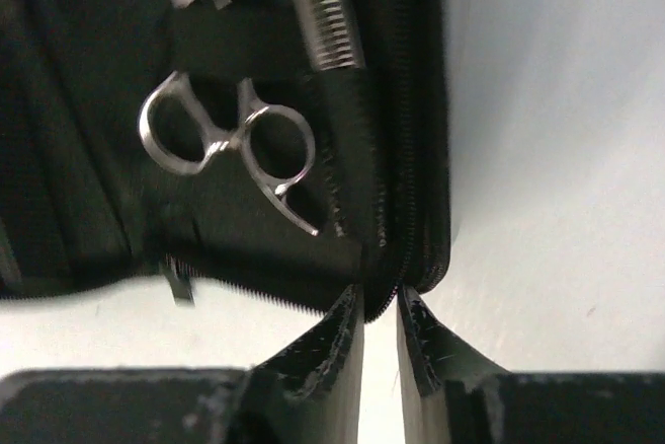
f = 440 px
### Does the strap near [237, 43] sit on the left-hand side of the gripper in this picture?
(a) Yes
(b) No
(a) Yes

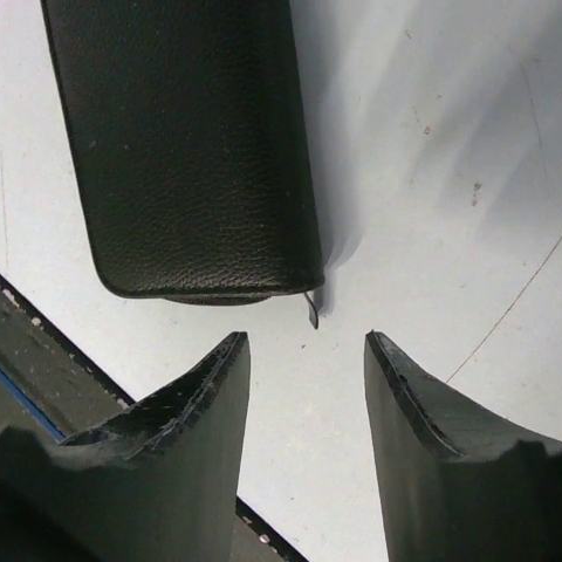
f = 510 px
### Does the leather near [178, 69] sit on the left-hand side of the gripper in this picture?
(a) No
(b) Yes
(b) Yes

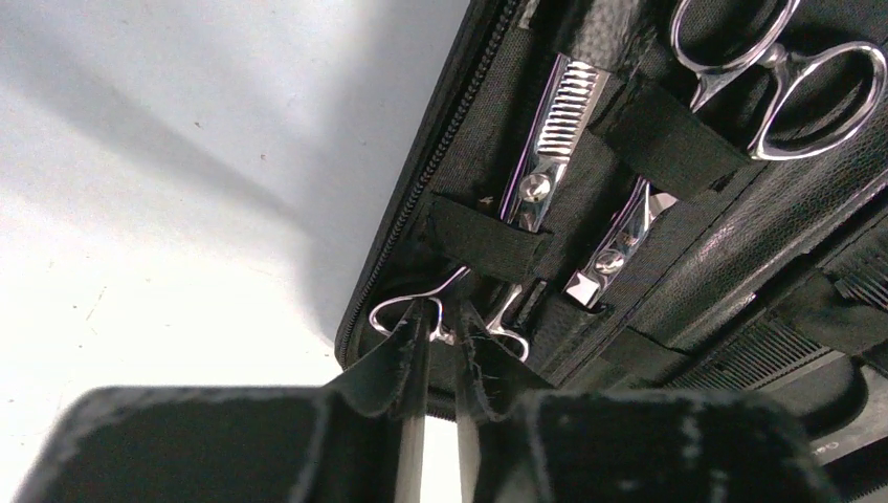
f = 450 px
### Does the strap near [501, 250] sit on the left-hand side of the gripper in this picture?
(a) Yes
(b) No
(b) No

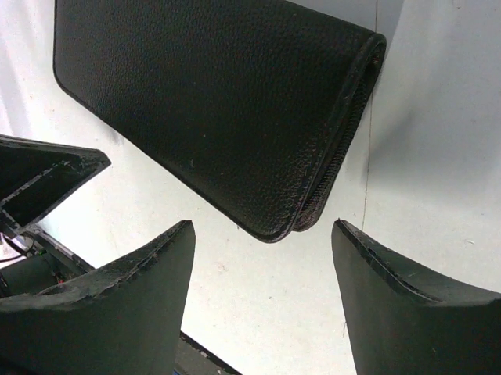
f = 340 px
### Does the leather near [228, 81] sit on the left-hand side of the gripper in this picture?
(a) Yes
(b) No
(a) Yes

